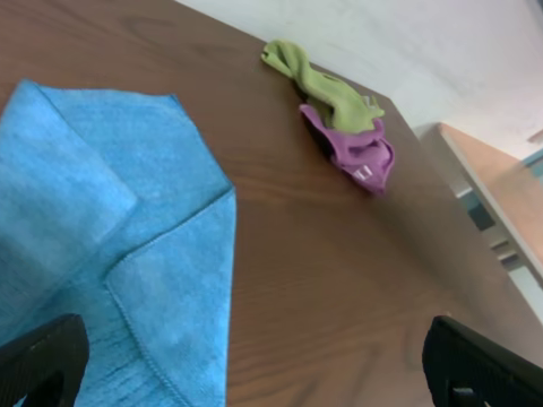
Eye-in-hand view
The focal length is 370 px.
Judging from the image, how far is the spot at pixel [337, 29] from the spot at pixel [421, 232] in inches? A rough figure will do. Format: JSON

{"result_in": 17}

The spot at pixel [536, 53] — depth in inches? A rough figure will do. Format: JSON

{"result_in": 46}

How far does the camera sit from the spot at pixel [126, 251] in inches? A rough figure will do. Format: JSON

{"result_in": 10}

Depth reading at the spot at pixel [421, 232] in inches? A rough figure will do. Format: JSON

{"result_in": 26}

